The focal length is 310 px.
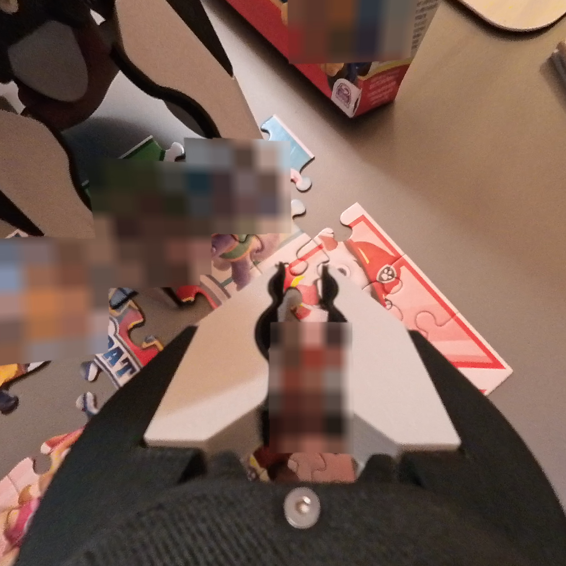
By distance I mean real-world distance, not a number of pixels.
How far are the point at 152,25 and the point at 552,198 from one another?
0.667ft

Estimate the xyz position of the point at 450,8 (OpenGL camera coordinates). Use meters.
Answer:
(0.108, 0.173, -0.195)

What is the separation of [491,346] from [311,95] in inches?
6.98

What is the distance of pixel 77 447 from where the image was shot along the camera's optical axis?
0.06 m

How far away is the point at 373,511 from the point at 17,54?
0.560 ft

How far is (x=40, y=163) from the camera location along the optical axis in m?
0.12

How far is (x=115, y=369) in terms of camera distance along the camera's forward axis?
0.560 ft

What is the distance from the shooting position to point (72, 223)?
0.13 m

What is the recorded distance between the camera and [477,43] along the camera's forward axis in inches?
7.37

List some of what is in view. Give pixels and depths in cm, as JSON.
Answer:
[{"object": "grey tabletop", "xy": [473, 173], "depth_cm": 16.9}]

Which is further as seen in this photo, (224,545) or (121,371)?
(121,371)

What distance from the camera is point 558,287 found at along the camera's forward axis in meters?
0.15

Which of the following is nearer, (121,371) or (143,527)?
(143,527)

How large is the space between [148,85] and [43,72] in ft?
0.12

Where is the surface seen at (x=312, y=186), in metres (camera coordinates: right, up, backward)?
(0.019, 0.055, -0.181)

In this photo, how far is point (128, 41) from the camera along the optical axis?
4.58 inches

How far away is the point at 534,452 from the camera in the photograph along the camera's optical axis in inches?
5.24

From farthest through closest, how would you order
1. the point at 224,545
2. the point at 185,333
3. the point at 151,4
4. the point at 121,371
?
the point at 121,371, the point at 151,4, the point at 185,333, the point at 224,545
